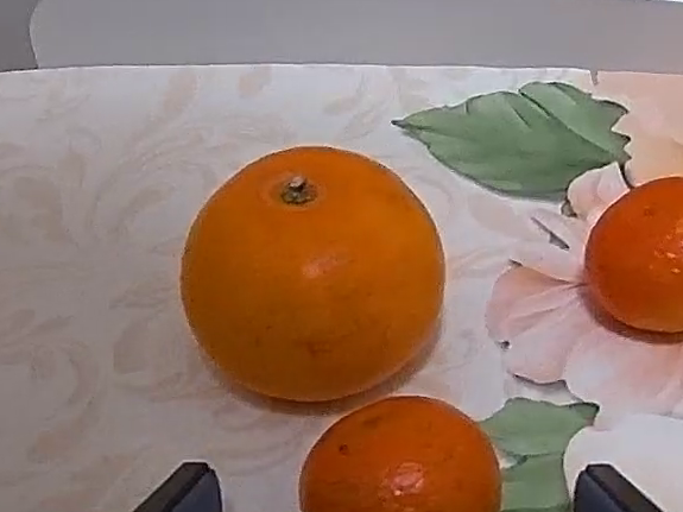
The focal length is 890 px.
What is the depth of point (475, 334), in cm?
21.1
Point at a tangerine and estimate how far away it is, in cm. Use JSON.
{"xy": [316, 257], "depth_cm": 17.6}
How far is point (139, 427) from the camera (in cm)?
19.4
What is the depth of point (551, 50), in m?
0.274
